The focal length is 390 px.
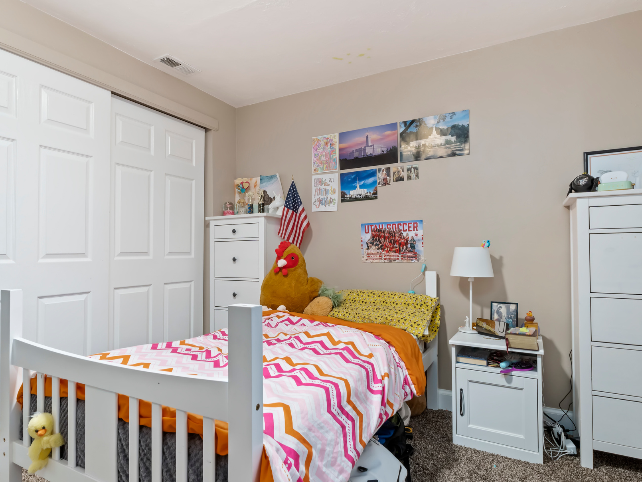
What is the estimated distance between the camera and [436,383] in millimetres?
2702

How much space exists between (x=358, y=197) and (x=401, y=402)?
1594mm

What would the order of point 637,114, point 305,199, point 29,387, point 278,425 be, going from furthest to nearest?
point 305,199, point 637,114, point 29,387, point 278,425

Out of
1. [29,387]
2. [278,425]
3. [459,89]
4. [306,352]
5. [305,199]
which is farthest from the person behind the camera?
[305,199]

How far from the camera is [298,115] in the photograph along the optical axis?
10.7 feet

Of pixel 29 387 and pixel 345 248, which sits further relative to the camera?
pixel 345 248

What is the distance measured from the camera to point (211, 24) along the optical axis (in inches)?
89.1

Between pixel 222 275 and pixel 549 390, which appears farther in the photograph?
pixel 222 275

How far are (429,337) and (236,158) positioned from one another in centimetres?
227

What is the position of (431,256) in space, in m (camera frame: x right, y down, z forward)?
(0.76, 0.11, 2.74)

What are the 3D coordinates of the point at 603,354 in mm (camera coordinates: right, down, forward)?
(1343, 545, 1948)

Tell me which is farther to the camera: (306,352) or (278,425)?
(306,352)

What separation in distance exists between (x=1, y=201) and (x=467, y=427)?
2.74 metres

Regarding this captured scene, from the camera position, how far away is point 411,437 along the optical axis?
2.02m

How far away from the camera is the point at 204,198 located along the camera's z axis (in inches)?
128

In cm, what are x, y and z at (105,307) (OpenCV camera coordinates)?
(-138, 43, 240)

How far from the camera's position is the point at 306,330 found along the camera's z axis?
6.87ft

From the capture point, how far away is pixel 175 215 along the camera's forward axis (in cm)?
294

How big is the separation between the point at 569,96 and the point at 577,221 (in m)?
0.89

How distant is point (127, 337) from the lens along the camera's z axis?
2537 mm

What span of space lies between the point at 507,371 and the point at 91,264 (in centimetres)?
245

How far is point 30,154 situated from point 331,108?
81.5 inches

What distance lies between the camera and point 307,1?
2.10m
